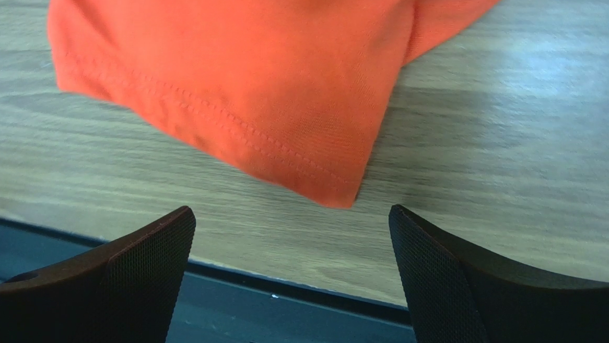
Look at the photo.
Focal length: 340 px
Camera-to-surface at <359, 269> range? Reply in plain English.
In this image, the depth of the surface at <359, 269> is roughly 191 mm.

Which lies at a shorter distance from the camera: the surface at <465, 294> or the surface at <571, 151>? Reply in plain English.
Looking at the surface at <465, 294> and the surface at <571, 151>, the camera sits closer to the surface at <465, 294>.

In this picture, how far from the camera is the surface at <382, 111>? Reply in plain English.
Relative to the camera, the surface at <382, 111> sits at a depth of 137 mm.

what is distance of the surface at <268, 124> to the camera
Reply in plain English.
From the lens, the surface at <268, 124> is about 154 mm away.

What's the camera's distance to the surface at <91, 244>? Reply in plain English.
The surface at <91, 244> has a depth from the camera of 271 mm.

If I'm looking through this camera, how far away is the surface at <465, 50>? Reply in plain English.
The camera is separated from the surface at <465, 50> by 117 mm.

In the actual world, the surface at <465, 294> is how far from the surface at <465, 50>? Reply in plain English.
The actual distance between the surface at <465, 294> and the surface at <465, 50> is close to 82 mm.

